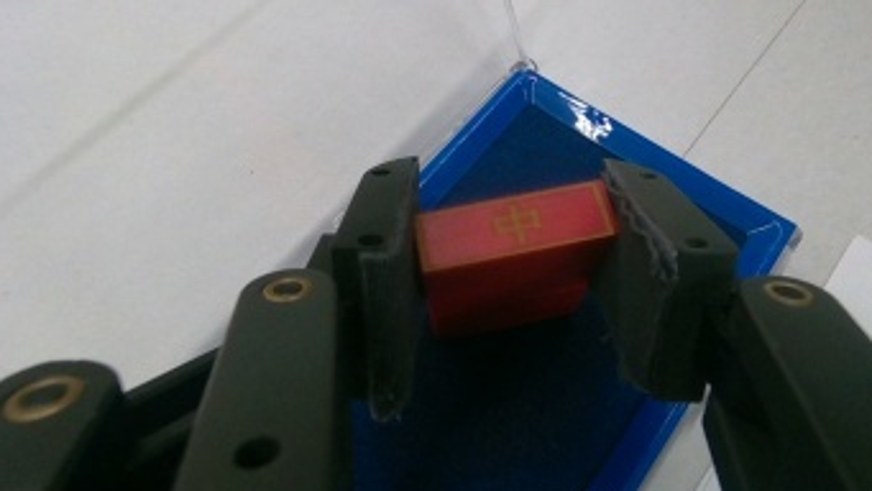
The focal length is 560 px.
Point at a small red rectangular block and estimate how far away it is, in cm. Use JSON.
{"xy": [510, 244], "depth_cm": 9.7}
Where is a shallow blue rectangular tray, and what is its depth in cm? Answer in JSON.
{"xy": [750, 223], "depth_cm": 13.6}
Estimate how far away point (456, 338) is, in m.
0.12
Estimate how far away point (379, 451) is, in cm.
11.6
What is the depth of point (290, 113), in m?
0.17
